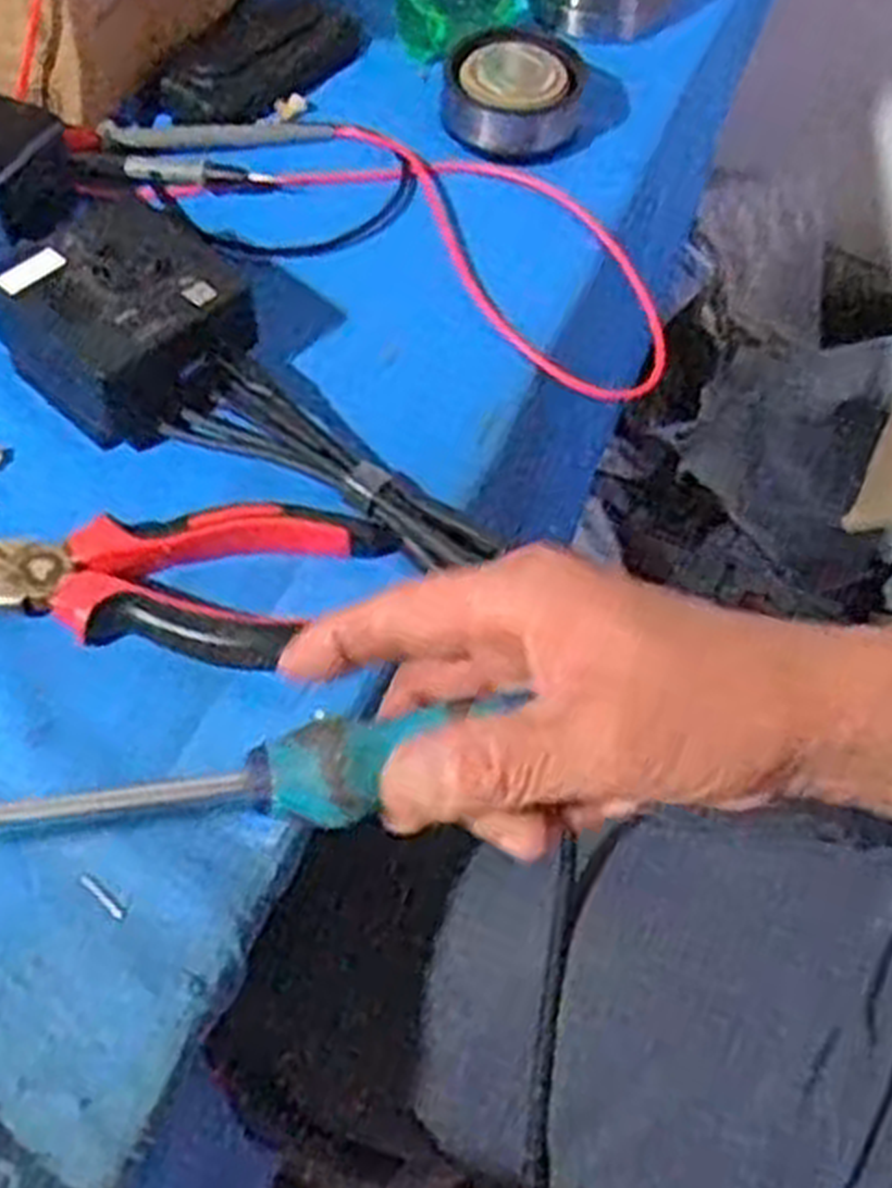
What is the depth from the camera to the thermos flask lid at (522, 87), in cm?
60.7
